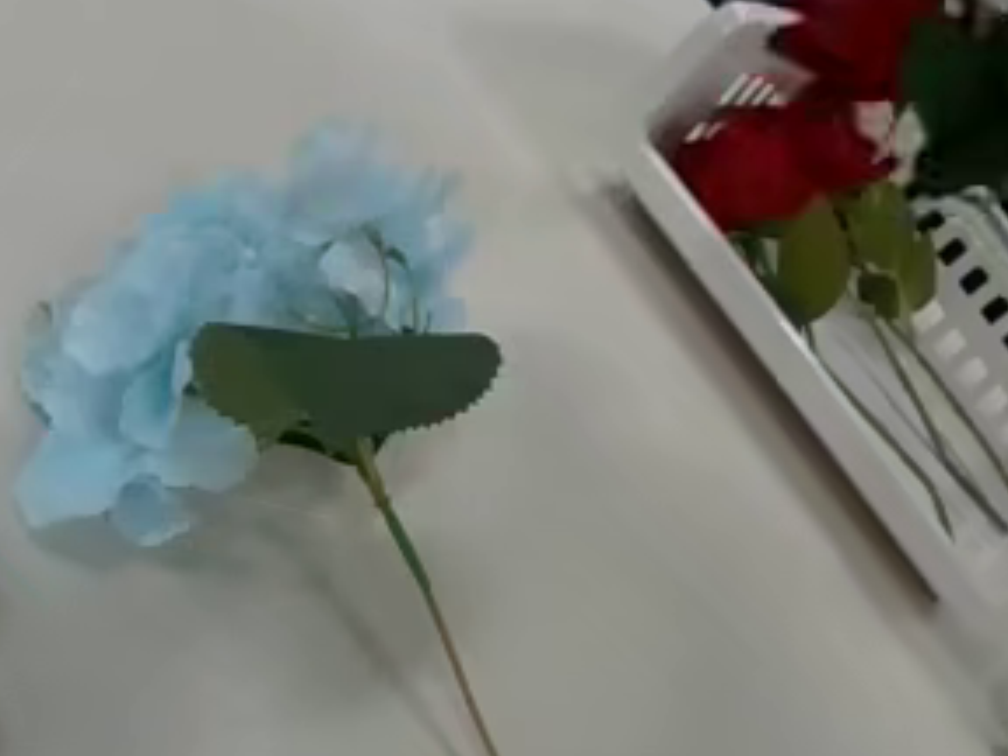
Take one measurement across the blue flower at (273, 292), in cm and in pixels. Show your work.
True span ≈ 15.6 cm
Edges: (19, 487), (428, 175)
Span in pixels = √((428 - 19)² + (487 - 175)²) = 514 px
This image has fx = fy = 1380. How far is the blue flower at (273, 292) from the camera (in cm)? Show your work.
Depth = focal length × true span / span in pixels = 1380 × 15.6 / 514 = 41.9 cm
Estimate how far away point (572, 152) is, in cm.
77.7
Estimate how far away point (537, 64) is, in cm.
81.2
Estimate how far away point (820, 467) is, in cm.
77.1
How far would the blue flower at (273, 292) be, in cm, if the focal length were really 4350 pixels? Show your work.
Depth = focal length × true span / span in pixels = 4350 × 15.6 / 514 = 132.0 cm
